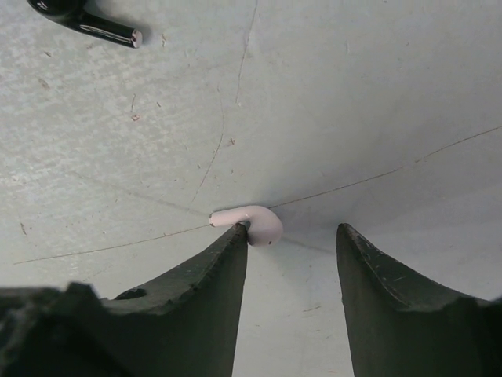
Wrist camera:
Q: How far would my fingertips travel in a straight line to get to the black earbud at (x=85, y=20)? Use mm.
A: 105 millimeters
